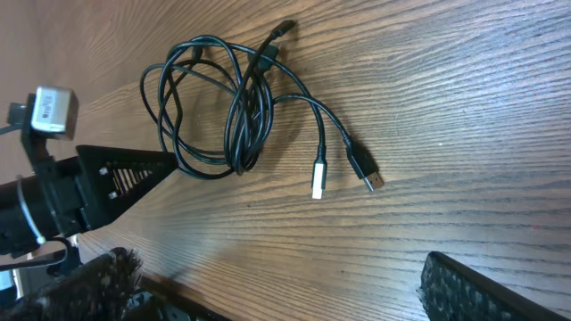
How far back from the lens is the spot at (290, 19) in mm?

271 mm

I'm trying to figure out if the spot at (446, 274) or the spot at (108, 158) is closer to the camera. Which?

The spot at (446, 274)

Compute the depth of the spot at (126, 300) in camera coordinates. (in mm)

87 mm

